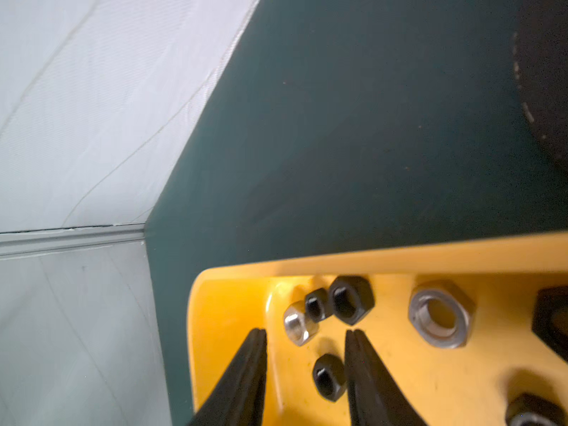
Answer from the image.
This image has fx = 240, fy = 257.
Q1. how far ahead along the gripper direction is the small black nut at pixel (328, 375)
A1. 2.5 cm along the approach axis.

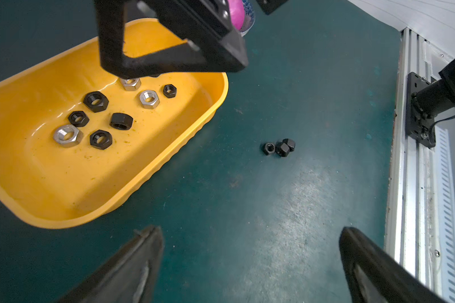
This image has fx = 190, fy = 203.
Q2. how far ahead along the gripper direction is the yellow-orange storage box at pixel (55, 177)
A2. 11.2 cm along the approach axis.

